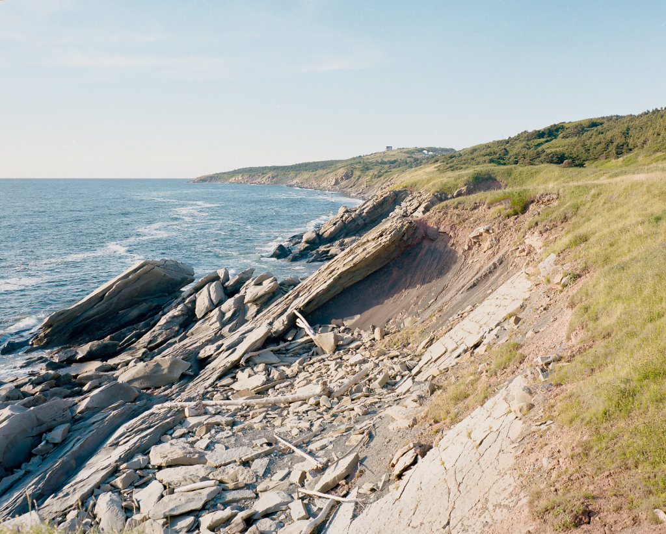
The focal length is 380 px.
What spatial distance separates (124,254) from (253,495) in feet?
154

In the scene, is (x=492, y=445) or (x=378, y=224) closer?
(x=492, y=445)

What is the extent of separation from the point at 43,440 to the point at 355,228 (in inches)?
1591

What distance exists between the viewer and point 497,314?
14.5m

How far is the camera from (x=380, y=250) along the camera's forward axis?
22.5 meters

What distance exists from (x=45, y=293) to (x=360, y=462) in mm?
35769

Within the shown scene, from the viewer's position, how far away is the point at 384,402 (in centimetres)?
1295

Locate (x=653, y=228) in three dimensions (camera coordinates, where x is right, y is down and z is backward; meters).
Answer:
(11.09, -1.31, -13.09)

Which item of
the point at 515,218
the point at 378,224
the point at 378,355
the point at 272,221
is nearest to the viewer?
the point at 378,355

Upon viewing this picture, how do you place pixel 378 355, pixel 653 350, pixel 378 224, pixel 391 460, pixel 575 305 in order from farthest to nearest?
pixel 378 224, pixel 378 355, pixel 575 305, pixel 391 460, pixel 653 350

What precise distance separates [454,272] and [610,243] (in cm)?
798

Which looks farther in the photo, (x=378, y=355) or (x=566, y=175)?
(x=566, y=175)

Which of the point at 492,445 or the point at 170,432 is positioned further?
the point at 170,432

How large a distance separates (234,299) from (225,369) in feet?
21.7

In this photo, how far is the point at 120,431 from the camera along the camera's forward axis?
14008mm

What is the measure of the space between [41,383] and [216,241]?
1557 inches

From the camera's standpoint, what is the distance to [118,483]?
10.8 meters

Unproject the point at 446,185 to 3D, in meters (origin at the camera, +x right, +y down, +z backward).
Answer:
(12.07, -8.68, -40.28)

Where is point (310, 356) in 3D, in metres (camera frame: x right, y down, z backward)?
(-1.13, 4.54, -19.09)

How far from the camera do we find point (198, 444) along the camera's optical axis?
12.3 metres

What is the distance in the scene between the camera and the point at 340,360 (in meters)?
17.4

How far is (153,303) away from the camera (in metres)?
27.2

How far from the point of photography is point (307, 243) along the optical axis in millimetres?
48750
